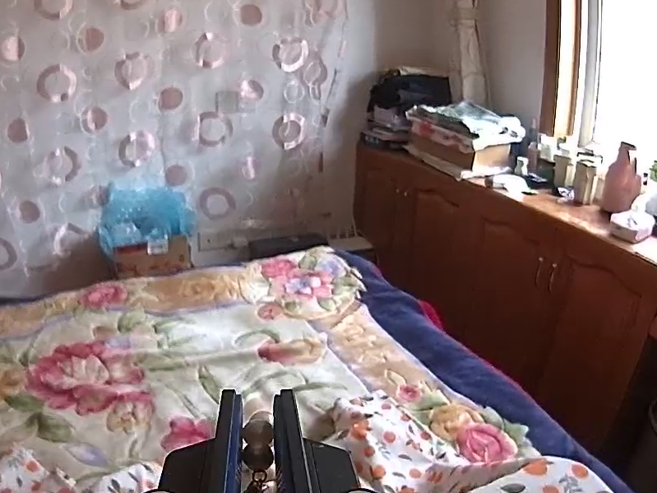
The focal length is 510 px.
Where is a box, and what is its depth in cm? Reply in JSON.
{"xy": [133, 259], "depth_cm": 183.7}
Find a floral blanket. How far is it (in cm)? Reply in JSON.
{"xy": [101, 379], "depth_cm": 104.0}
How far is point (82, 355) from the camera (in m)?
1.12
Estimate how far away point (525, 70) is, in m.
1.72
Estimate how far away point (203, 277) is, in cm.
141.7
